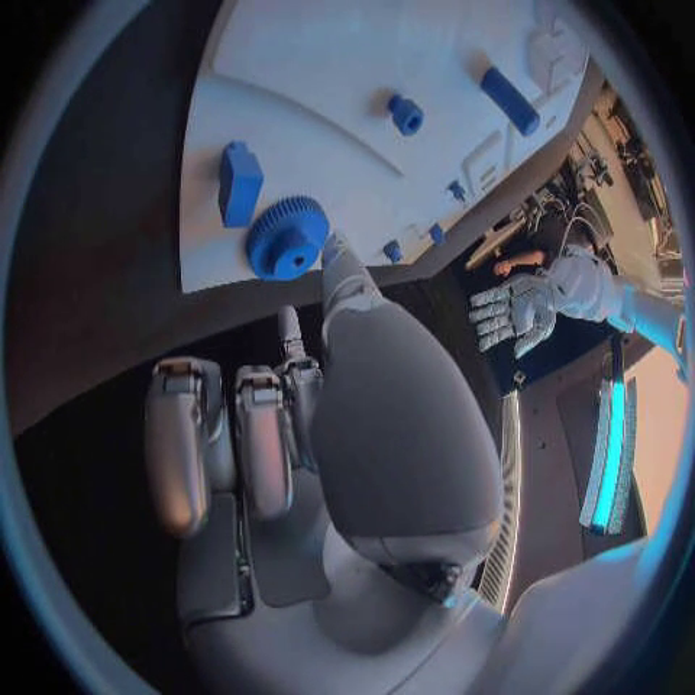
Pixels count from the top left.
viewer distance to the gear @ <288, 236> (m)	0.112
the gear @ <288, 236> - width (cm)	5.7
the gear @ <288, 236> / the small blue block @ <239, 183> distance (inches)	2.3
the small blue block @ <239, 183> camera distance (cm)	5.4
